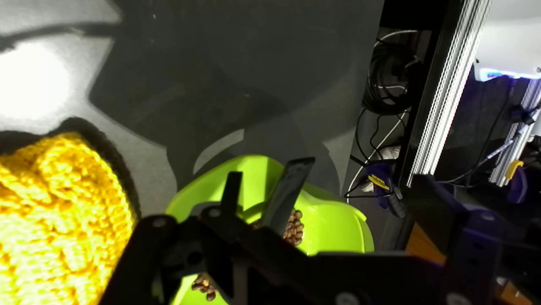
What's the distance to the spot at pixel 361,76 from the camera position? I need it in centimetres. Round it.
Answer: 31 centimetres
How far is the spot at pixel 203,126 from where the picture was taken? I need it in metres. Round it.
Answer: 0.25 metres
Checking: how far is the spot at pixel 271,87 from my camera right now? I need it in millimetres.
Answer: 267 millimetres
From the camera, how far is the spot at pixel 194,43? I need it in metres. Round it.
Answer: 0.22 metres
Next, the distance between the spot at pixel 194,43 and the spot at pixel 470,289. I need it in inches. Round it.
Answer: 8 inches
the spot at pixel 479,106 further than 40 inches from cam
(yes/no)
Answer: No
